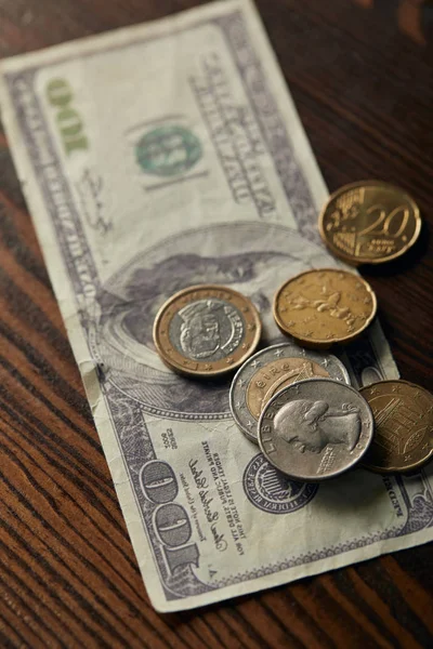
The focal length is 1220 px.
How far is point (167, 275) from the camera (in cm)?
27.8
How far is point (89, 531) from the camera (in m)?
0.250
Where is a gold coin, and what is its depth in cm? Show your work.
Location: (206, 330)
Edges: (154, 340), (259, 321)
Size in pixels = √((259 − 154)² + (340 − 321)²) = 107 px
True size ≈ 2.3 cm
Depth = focal length × true size / size in pixels = 1220 × 2.3 / 107 = 26.2 cm
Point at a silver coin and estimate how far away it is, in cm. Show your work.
Location: (276, 379)
Edges: (230, 405), (330, 354)
Size in pixels = √((330 − 230)² + (405 − 354)²) = 112 px
True size ≈ 2.4 cm
Depth = focal length × true size / size in pixels = 1220 × 2.4 / 112 = 26.1 cm
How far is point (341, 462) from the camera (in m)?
0.244
